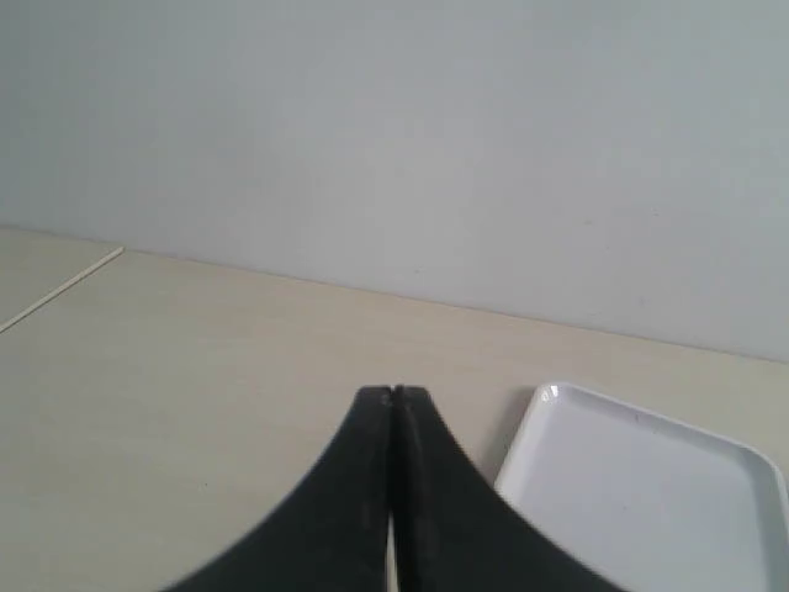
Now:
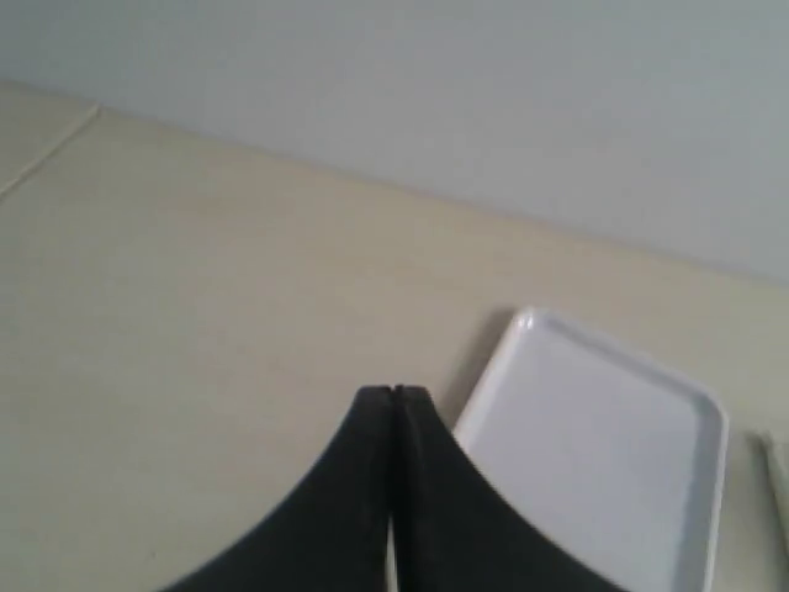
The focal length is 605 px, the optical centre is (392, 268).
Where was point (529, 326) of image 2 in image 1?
[554, 397]
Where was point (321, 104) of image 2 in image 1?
[330, 222]
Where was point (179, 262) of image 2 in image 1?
[198, 355]
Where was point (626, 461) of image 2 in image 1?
[685, 511]
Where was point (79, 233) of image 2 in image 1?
[101, 335]
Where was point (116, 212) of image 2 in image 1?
[137, 320]
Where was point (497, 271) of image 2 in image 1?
[512, 359]
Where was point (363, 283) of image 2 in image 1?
[381, 368]
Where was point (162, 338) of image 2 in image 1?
[182, 414]
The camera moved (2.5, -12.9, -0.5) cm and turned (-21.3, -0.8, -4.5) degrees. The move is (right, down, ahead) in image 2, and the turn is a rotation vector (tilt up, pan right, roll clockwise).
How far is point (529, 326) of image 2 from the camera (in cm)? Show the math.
In image 1: (554, 397)
Lens distortion: small
Corrected for the turn = (554, 397) rotated by (21.3, 0.8, 4.5) degrees = (559, 182)
Disparity in y = 182 - 326 = -144 px
Pixels from centre = 182 - 268 = -86 px
Depth = (focal length * move down - pixels from centre * move ahead) / disparity = (605 * (-12.9) - (-86) * (-0.5)) / (-144) = (-7804.5 - 43) / (-144) = -7847.5 / (-144) = 54.5 cm
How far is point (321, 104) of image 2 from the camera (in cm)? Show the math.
In image 1: (330, 222)
Lens distortion: small
Corrected for the turn = (330, 222) rotated by (21.3, 0.8, 4.5) degrees = (346, -27)
Disparity in y = -27 - 104 = -131 px
Pixels from centre = -27 - 268 = -295 px
Depth = (focal length * move down - pixels from centre * move ahead) / disparity = (605 * (-12.9) - (-295) * (-0.5)) / (-131) = (-7804.5 - 147.5) / (-131) = -7952 / (-131) = 60.7 cm
